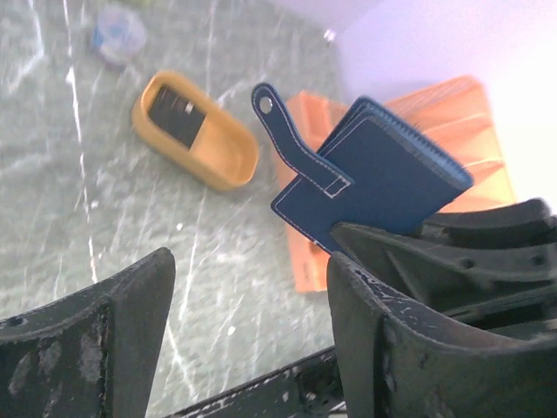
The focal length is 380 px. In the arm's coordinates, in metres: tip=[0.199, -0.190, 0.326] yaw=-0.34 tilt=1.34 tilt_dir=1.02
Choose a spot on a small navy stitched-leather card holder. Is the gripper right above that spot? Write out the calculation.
Small navy stitched-leather card holder: pixel (380, 178)
Going straight down, the gripper lands at: (42, 315)
Offset right in the picture ≈ 0.088 m
Offset up in the picture ≈ 0.061 m
Picture right, in the arm's axes = (cos(yaw), sin(yaw)) = (cos(-0.34), sin(-0.34)) = (0.943, -0.333)
Picture up, in the arm's axes = (-sin(yaw), cos(yaw)) = (0.333, 0.943)
Move = offset right × picture right + offset up × picture up = 0.088 × (0.943, -0.333) + 0.061 × (0.333, 0.943) = (0.103, 0.028) m
New position = tip + move = (0.199, -0.190) + (0.103, 0.028) = (0.302, -0.162) m
Distance to move = √(0.103² + 0.028²) = 0.107 m
Lined up (within 0.02 m)? 0.107 ≥ 0.02, so no
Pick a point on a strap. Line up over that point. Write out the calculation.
Strap: pixel (311, 165)
Going straight down, the gripper lands at: (42, 315)
Offset right in the picture ≈ 0.059 m
Offset up in the picture ≈ 0.068 m
Picture right, in the arm's axes = (cos(yaw), sin(yaw)) = (cos(-0.34), sin(-0.34)) = (0.943, -0.333)
Picture up, in the arm's axes = (-sin(yaw), cos(yaw)) = (0.333, 0.943)
Move = offset right × picture right + offset up × picture up = 0.059 × (0.943, -0.333) + 0.068 × (0.333, 0.943) = (0.078, 0.044) m
New position = tip + move = (0.199, -0.190) + (0.078, 0.044) = (0.277, -0.146) m
Distance to move = √(0.078² + 0.044²) = 0.090 m
Lined up before the move (within 0.02 m)? 0.090 ≥ 0.02, so no
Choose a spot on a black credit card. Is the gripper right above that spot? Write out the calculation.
Black credit card: pixel (175, 113)
Going straight down, the gripper lands at: (42, 315)
Offset right in the picture ≈ 0.102 m
Offset up in the picture ≈ 0.277 m
Picture right, in the arm's axes = (cos(yaw), sin(yaw)) = (cos(-0.34), sin(-0.34)) = (0.943, -0.333)
Picture up, in the arm's axes = (-sin(yaw), cos(yaw)) = (0.333, 0.943)
Move = offset right × picture right + offset up × picture up = 0.102 × (0.943, -0.333) + 0.277 × (0.333, 0.943) = (0.188, 0.227) m
New position = tip + move = (0.199, -0.190) + (0.188, 0.227) = (0.387, 0.037) m
Distance to move = √(0.188² + 0.227²) = 0.295 m
Lined up (within 0.02 m)? 0.295 ≥ 0.02, so no
